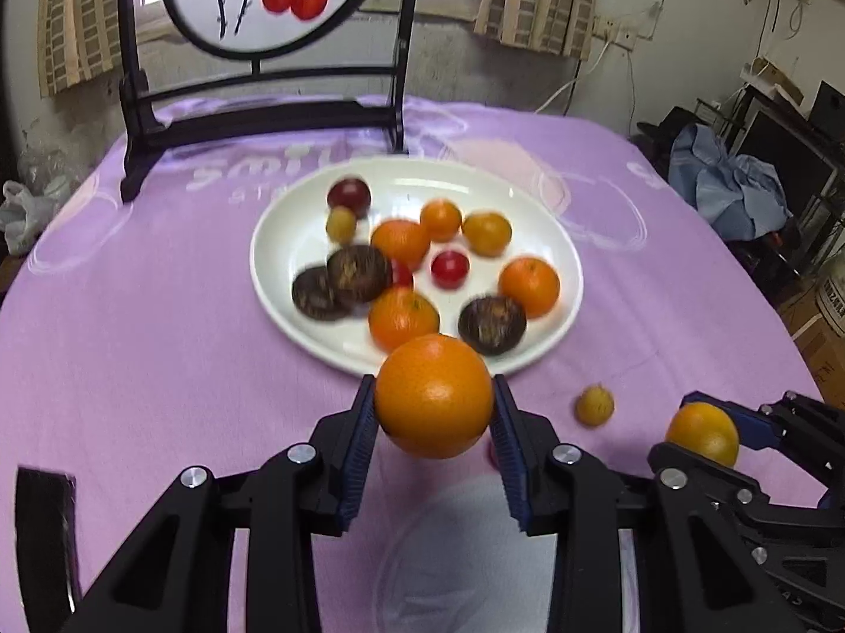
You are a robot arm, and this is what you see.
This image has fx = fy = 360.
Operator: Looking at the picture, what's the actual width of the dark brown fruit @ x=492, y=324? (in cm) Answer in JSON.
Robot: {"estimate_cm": 4.4}
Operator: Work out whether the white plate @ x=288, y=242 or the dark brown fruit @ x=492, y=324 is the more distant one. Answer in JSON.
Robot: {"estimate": "white plate"}
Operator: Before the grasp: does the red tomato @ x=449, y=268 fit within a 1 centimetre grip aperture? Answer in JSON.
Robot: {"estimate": false}
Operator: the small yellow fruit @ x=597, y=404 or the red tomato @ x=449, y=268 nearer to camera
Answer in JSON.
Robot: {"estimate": "small yellow fruit"}
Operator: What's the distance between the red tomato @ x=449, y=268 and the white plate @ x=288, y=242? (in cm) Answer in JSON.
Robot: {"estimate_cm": 13.2}
